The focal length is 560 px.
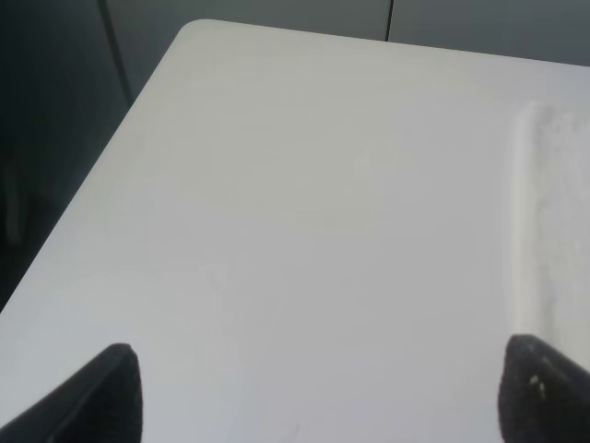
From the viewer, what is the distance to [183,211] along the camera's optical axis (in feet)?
1.525

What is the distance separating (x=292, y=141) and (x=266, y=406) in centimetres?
25.4

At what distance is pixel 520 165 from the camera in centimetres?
50.7

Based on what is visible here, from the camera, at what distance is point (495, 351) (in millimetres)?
388

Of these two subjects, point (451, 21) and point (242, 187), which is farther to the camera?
point (451, 21)

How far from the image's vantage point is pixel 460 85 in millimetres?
588

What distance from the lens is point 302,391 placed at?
36.5 centimetres

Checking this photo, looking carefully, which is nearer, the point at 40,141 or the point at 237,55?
the point at 237,55

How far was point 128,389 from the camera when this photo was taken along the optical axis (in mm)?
104

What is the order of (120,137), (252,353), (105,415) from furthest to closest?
(120,137)
(252,353)
(105,415)

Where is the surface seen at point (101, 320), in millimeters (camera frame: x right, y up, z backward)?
(-135, -72, -396)

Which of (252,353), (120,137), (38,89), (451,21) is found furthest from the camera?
(38,89)

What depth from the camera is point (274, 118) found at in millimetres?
547

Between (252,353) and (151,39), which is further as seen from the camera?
(151,39)

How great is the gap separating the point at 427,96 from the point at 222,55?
0.735 feet

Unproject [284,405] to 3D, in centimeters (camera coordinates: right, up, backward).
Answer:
(-0.6, -11.9, -35.9)

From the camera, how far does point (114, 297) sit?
1.341 feet

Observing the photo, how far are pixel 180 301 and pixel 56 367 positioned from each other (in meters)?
0.090

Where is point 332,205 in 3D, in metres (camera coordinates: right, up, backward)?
(0.032, 0.011, -0.473)

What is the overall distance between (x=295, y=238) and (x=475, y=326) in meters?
0.149

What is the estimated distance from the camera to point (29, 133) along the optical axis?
1040mm

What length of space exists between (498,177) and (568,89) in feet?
0.555

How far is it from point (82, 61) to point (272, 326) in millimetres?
667
